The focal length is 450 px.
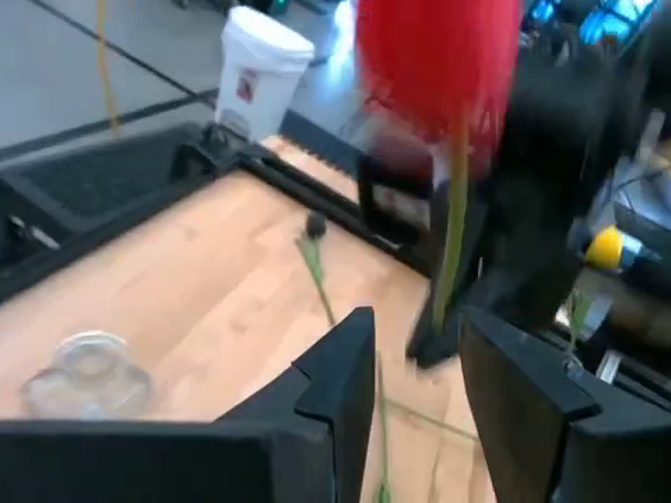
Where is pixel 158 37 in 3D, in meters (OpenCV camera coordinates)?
(-1.236, -1.512, 3.307)

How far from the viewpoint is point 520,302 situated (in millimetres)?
196

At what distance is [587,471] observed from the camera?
0.051m

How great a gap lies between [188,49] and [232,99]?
3.812 feet

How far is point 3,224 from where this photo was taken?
1068 millimetres

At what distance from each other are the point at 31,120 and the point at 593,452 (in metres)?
2.547

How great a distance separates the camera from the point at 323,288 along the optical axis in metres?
0.691

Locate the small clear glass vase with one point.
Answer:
(90,376)

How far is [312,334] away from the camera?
2.006 ft

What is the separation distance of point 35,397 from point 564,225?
367 mm

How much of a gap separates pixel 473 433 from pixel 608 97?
51.3cm

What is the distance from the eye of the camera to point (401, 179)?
0.242 meters

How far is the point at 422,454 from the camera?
53.2 cm

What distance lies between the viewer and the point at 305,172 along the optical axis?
90.1 cm

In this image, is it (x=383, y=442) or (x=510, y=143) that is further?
(x=383, y=442)

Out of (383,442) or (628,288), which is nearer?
(628,288)

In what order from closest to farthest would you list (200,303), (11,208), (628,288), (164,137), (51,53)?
(628,288), (200,303), (11,208), (164,137), (51,53)

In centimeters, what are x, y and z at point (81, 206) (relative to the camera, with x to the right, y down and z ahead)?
(-54.0, -9.7, 101.6)
